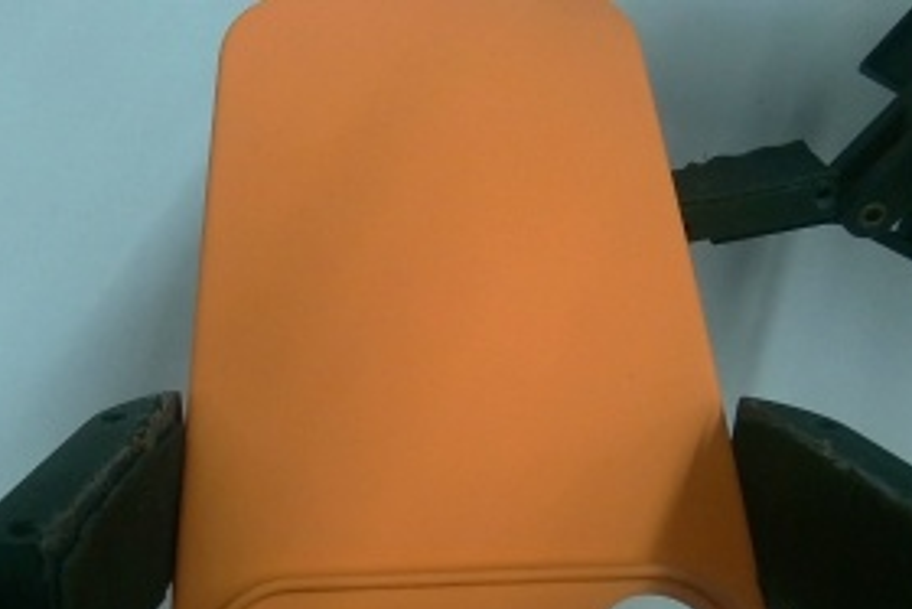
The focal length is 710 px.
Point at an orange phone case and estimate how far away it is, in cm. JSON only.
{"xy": [457, 480], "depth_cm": 8.3}
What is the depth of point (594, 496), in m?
0.08
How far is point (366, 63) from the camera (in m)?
0.11
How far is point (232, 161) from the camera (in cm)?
10.1
